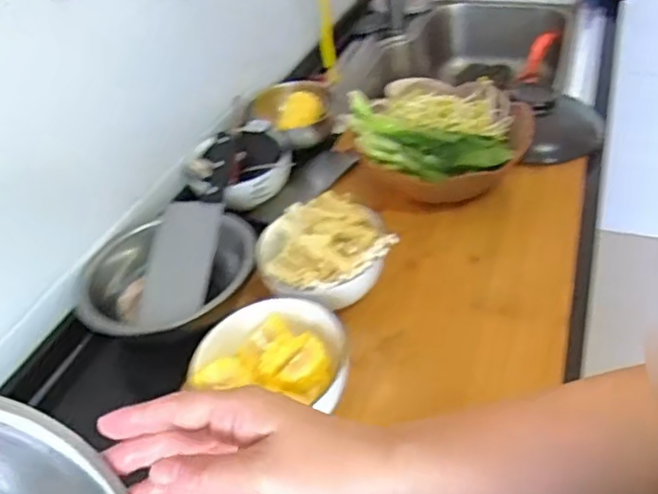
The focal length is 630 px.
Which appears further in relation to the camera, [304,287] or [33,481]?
[304,287]

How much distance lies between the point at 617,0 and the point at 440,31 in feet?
1.263

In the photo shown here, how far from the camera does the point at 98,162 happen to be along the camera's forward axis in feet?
3.477

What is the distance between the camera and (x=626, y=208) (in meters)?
1.703

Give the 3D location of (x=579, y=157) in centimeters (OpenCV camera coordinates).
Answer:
(36.4, -13.0, 87.2)

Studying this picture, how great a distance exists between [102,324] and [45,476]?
371mm

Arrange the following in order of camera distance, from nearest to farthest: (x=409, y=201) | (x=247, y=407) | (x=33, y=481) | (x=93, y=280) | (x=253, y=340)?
(x=247, y=407), (x=33, y=481), (x=253, y=340), (x=93, y=280), (x=409, y=201)

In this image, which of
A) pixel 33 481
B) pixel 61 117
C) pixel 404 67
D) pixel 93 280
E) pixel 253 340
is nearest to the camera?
pixel 33 481

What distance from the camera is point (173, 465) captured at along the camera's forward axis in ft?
1.031

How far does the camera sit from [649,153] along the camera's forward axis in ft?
5.261

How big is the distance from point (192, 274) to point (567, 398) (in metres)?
0.559

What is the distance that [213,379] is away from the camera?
61.5 centimetres

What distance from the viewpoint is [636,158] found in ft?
5.282

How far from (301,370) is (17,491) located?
11.63 inches

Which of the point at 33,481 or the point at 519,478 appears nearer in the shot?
the point at 519,478

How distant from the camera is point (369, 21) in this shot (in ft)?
4.176

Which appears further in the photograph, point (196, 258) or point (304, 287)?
point (196, 258)

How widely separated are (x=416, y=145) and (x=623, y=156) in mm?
1050

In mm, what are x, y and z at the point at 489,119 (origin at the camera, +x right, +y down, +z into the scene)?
(225, -179, 849)

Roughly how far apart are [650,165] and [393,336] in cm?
127.0

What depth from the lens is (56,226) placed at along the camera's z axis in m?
1.077

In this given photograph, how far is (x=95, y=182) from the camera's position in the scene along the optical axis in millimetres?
1073

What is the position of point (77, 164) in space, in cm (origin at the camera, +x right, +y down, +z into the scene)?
(-39.5, -13.5, 105.1)
